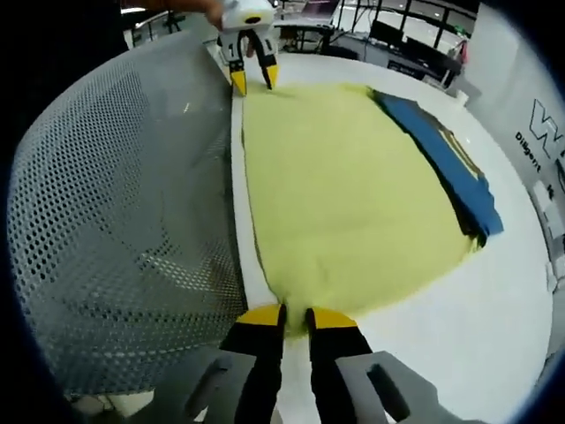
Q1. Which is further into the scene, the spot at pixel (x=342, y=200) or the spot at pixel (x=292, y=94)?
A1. The spot at pixel (x=292, y=94) lies farther out.

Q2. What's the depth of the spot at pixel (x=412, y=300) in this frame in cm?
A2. Depth: 12.4 centimetres.

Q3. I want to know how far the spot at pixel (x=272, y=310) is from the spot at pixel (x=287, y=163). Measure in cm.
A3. The distance is about 13.3 centimetres.

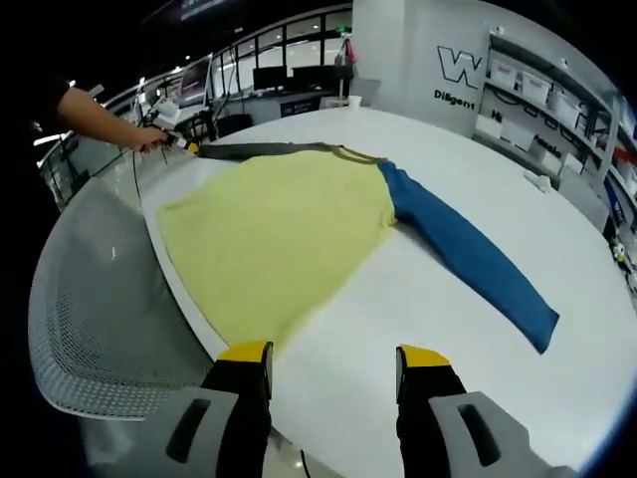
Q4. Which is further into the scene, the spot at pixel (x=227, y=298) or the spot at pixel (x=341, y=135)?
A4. The spot at pixel (x=341, y=135) lies farther out.

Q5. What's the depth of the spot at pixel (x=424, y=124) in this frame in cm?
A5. Depth: 81.6 centimetres.

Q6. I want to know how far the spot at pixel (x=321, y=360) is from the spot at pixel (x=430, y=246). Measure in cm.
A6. The distance is about 19.4 centimetres.

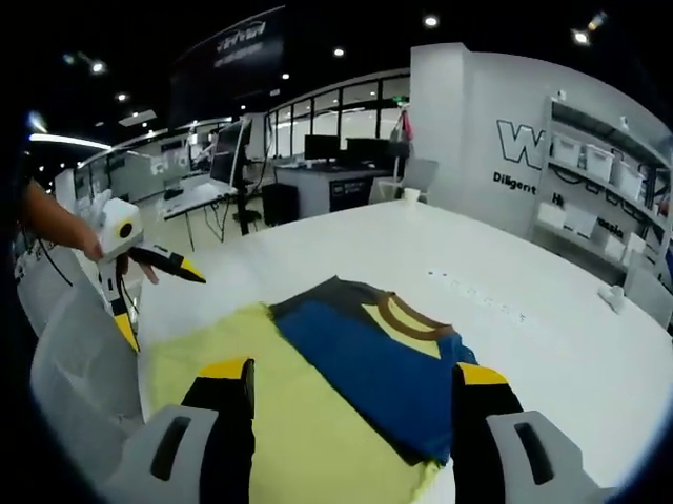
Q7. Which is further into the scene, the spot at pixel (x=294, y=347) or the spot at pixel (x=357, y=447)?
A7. The spot at pixel (x=294, y=347) lies farther out.

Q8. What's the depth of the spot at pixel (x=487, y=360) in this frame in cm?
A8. Depth: 26.0 centimetres.

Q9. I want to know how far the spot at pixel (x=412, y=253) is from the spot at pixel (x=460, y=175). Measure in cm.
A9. The distance is about 212.7 centimetres.

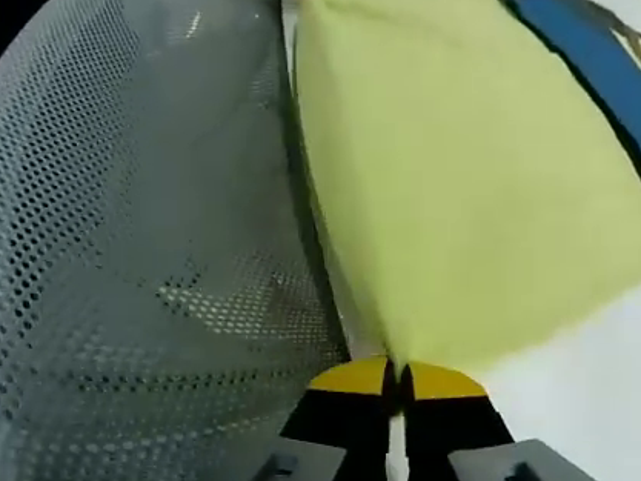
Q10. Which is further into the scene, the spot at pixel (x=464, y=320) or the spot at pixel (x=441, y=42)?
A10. The spot at pixel (x=441, y=42) lies farther out.

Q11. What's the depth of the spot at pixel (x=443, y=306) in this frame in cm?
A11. Depth: 14.5 centimetres.

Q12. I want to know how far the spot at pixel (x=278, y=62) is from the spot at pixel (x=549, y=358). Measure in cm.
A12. The distance is about 29.2 centimetres.

